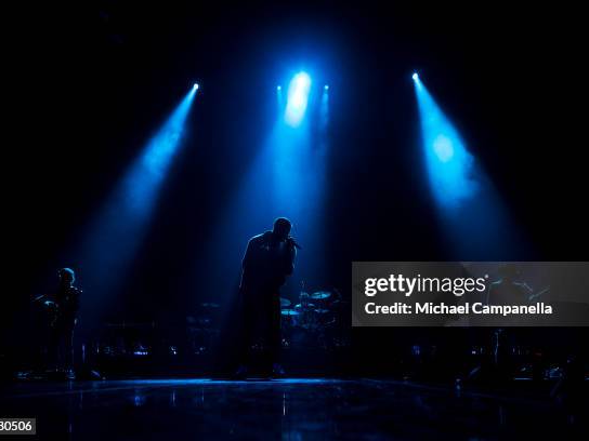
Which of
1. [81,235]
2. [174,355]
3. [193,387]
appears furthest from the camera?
[81,235]

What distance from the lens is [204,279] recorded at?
12.7 m

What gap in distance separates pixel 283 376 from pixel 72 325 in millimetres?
3143

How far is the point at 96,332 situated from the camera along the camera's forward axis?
972cm

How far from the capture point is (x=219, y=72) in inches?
467

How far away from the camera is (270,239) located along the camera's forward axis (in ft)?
21.8

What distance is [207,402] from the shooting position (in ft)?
11.1

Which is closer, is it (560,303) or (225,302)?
(560,303)

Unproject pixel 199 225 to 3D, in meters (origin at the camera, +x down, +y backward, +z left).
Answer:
(0.12, -12.64, 2.29)

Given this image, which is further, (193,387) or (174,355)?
(174,355)

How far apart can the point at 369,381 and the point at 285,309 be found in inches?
139

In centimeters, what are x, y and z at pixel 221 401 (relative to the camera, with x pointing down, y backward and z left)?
(119, -344, 48)

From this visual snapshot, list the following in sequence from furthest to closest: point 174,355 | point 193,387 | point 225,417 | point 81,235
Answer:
point 81,235, point 174,355, point 193,387, point 225,417

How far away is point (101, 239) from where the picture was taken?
12.2 metres

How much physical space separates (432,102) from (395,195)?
240 cm

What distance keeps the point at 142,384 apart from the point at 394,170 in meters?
8.32

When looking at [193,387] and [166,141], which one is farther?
[166,141]

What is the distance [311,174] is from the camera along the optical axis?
42.6ft

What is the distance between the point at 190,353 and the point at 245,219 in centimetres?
445

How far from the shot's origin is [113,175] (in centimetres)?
1198

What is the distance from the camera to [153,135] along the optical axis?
12392 mm

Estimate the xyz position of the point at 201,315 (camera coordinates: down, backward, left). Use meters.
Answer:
(1.96, -10.79, 1.91)

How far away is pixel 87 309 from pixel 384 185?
7.50 m
